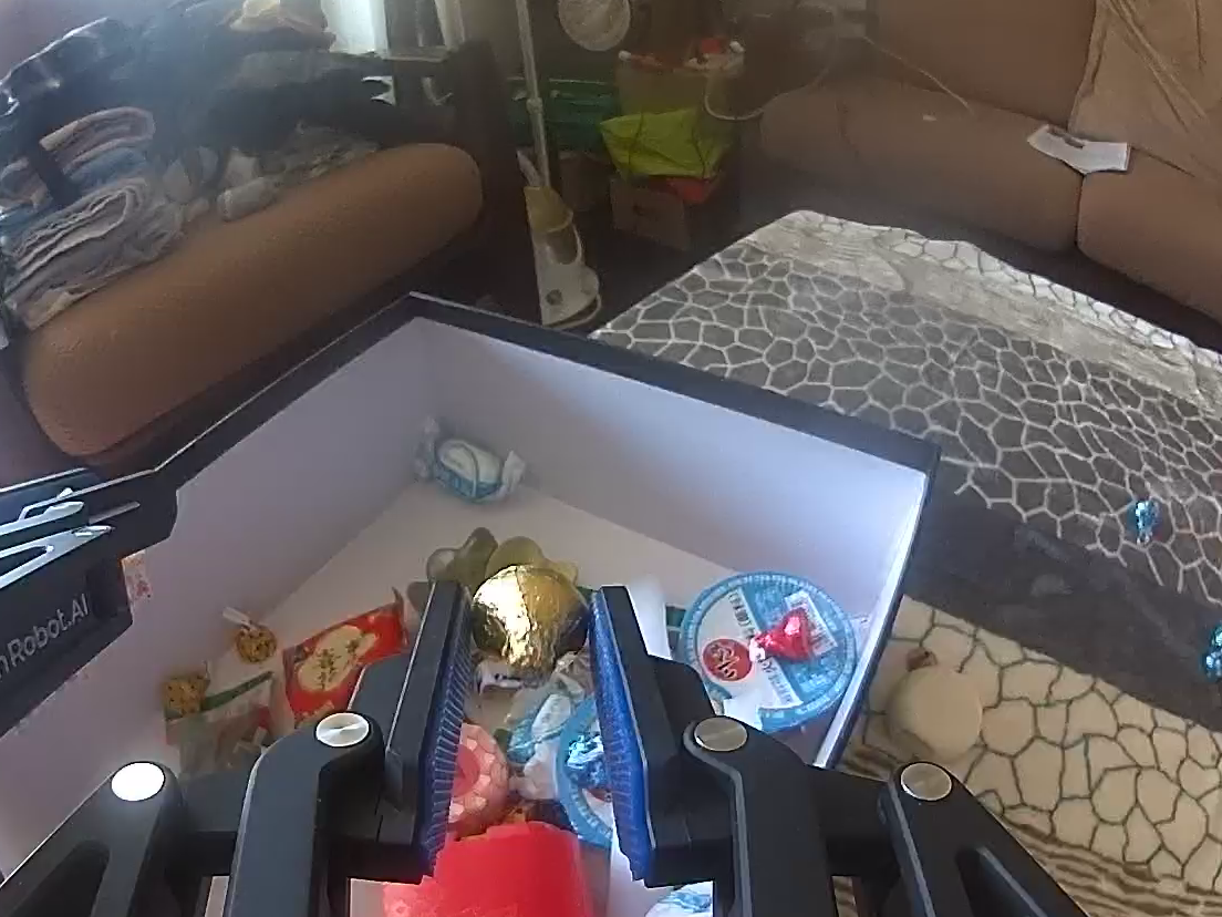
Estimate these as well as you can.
Operator: Measure the width of the gold bar wrapper at (527,617) from the image.
Robot: About 2.0 cm.
Operator: Is the box at (674,476) nearer to the camera than the gold bar wrapper at (527,617), or the other way round?
Robot: The gold bar wrapper.
Operator: Estimate the true distance between the gold bar wrapper at (527,617) and the box at (674,476).
Robot: About 22.6 cm.
